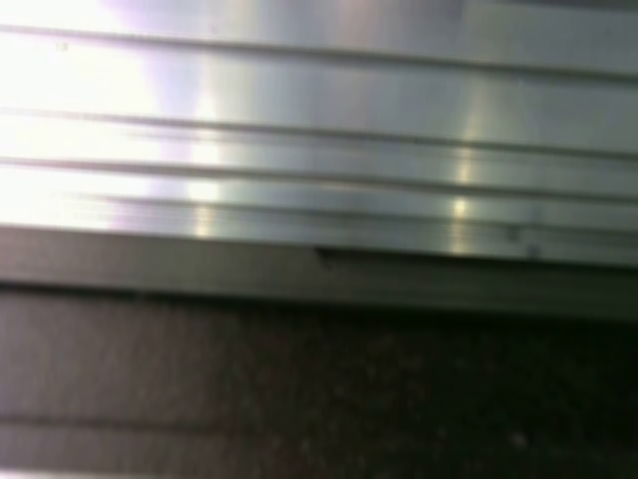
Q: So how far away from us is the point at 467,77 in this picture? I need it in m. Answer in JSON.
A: {"estimate_m": 0.191}
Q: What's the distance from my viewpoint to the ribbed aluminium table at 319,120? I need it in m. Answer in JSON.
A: {"estimate_m": 0.195}
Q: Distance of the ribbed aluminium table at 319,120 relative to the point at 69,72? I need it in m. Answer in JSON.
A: {"estimate_m": 0.124}
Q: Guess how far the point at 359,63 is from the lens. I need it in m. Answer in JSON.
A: {"estimate_m": 0.189}
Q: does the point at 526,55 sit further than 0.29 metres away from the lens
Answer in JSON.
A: {"estimate": false}
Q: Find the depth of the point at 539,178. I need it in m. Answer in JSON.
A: {"estimate_m": 0.204}
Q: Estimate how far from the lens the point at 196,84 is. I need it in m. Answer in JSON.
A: {"estimate_m": 0.192}
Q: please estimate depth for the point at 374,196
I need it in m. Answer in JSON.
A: {"estimate_m": 0.206}
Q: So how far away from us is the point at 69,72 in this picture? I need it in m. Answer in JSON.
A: {"estimate_m": 0.191}
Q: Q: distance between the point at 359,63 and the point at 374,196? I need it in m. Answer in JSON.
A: {"estimate_m": 0.065}
